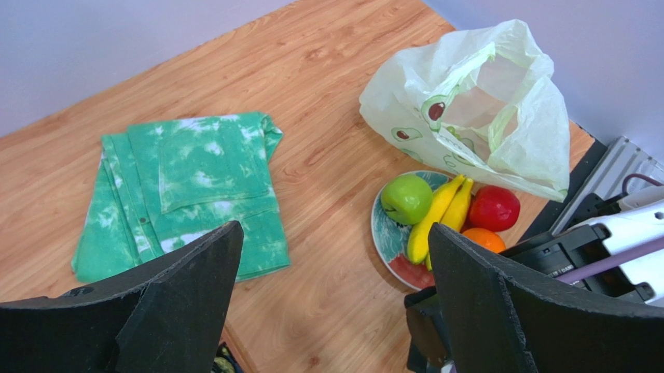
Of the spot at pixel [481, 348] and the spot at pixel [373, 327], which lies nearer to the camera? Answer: The spot at pixel [481, 348]
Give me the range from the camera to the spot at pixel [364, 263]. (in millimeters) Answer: 545 millimeters
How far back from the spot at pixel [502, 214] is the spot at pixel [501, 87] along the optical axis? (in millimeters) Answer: 105 millimeters
